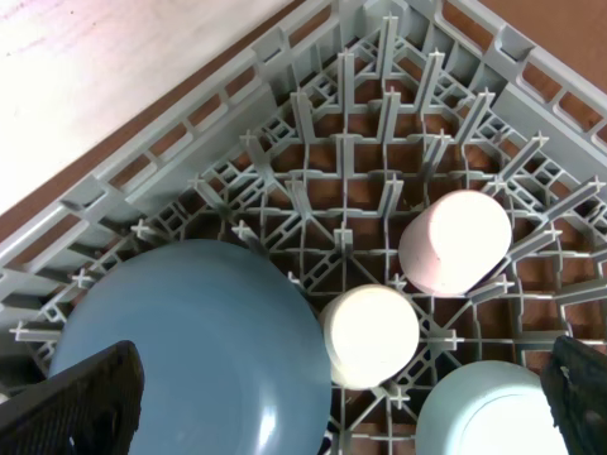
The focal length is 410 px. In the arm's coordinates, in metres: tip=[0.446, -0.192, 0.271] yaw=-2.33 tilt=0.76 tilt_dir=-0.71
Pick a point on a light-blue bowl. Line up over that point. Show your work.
Light-blue bowl: at (197, 301)
Going straight down, the gripper lands at: (348, 369)
Offset right in the image ≈ -0.091 m
Offset up in the image ≈ 0.039 m
Image right, in the arm's axes = (cos(yaw), sin(yaw)) = (cos(-2.33), sin(-2.33)) = (-0.688, -0.725)
Image up, in the arm's axes = (-sin(yaw), cos(yaw)) = (0.725, -0.688)
Move = offset right * image right + offset up * image up = -0.091 * (-0.688, -0.725) + 0.039 * (0.725, -0.688) = (0.091, 0.039) m
Target = tip + move = (0.446, -0.192) + (0.091, 0.039) = (0.537, -0.153) m
Length of the move = sqrt(0.091^2 + 0.039^2) = 0.099 m
Already lined up (within 0.02 m)? 0.099 >= 0.02, so no
